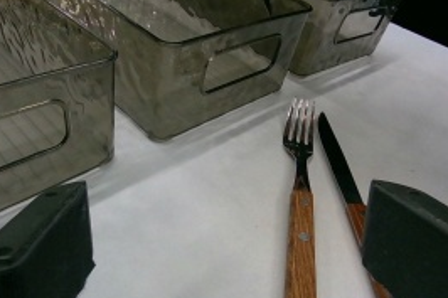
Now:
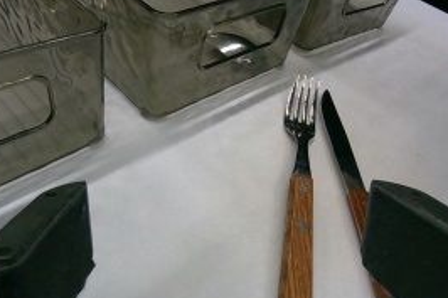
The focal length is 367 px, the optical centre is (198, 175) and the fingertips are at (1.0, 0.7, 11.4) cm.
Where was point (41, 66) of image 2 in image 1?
[58, 91]
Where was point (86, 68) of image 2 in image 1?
[97, 94]
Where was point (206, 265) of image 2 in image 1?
[213, 275]
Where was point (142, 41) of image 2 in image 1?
[149, 69]
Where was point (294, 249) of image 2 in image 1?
[297, 258]
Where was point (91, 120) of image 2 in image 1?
[101, 142]
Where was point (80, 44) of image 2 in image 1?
[92, 71]
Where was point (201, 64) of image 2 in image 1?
[203, 90]
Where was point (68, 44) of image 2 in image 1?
[81, 72]
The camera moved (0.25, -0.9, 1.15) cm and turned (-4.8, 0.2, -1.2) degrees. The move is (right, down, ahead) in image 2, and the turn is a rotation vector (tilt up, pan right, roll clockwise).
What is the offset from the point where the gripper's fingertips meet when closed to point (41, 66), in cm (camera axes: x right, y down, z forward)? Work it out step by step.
Same point in image 1: (58, 91)
Lens distortion: small, but there's too little parallax to triangulate reliably
Estimated depth ≈ 16.4 cm
Right of the camera = (x - centre x) · depth / focal length = (41 - 198) · 16.4 / 367 = -7.0 cm
Down from the camera = (y - centre y) · depth / focal length = (66 - 175) · 16.4 / 367 = -4.9 cm
From the fingertips = (right, down, depth) - fingertips = (-7.0, -4.9, 16.4) - (1.0, 0.7, 11.4) = (-8.0, -5.6, 5.0) cm
Between the fingers? no
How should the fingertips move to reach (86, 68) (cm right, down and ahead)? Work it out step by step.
Same point in image 1: (97, 94)
Lens distortion: small
Corrected for the turn = (97, 94) rotated by (4.8, -0.2, 1.2) degrees = (95, 59)
Shift in x = 95 - 86 = 9 px, too small to triangulate
Estimated depth ≈ 18.3 cm
Right of the camera = (x - centre x) · depth / focal length = (86 - 198) · 18.3 / 367 = -5.6 cm
Down from the camera = (y - centre y) · depth / focal length = (68 - 175) · 18.3 / 367 = -5.3 cm
From the fingertips = (right, down, depth) - fingertips = (-5.6, -5.3, 18.3) - (1.0, 0.7, 11.4) = (-6.6, -6.0, 6.9) cm
Between the fingers? no
